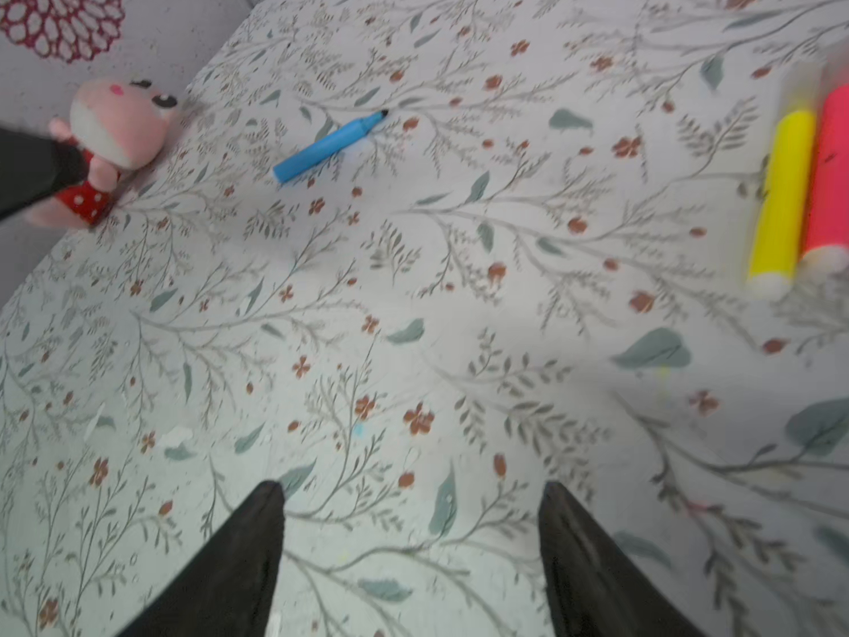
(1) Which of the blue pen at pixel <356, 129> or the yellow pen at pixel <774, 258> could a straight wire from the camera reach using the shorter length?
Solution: The yellow pen.
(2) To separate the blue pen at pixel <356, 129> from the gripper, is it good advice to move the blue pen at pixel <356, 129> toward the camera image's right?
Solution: No.
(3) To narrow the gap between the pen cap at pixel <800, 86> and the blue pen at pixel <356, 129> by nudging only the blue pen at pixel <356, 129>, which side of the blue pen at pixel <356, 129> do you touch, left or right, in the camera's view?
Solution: Left.
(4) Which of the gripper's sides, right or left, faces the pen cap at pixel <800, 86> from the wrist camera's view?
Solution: Right.
